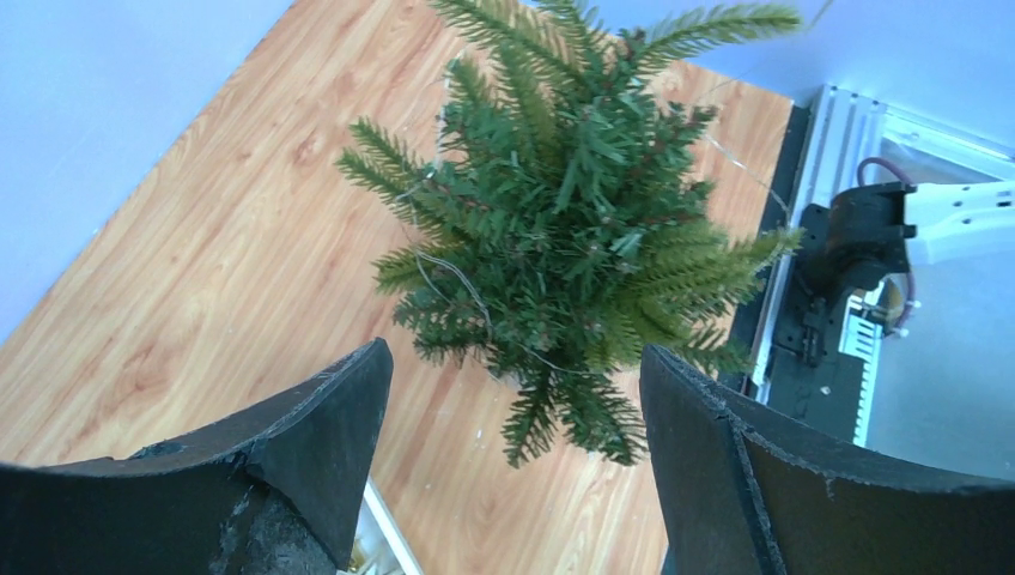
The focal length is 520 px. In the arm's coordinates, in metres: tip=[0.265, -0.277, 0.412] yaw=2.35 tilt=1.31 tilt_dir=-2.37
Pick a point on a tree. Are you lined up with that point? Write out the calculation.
Tree: pixel (572, 266)
Where the gripper would land if lowered vertically: (505, 437)
Gap right in the picture ≈ 0.027 m
Gap up in the picture ≈ 0.055 m
Picture right, in the arm's axes = (cos(yaw), sin(yaw)) = (cos(2.35), sin(2.35)) = (-0.703, 0.711)
Picture up, in the arm's axes = (-sin(yaw), cos(yaw)) = (-0.711, -0.703)
Move = gap right × picture right + gap up × picture up = 0.027 × (-0.703, 0.711) + 0.055 × (-0.711, -0.703) = (-0.058, -0.019) m
Target = tip + move = (0.265, -0.277) + (-0.058, -0.019) = (0.207, -0.296) m
Distance to move = √((-0.058)² + (-0.019)²) = 0.061 m
Lined up (within 0.02 m)? 0.061 ≥ 0.02, so no
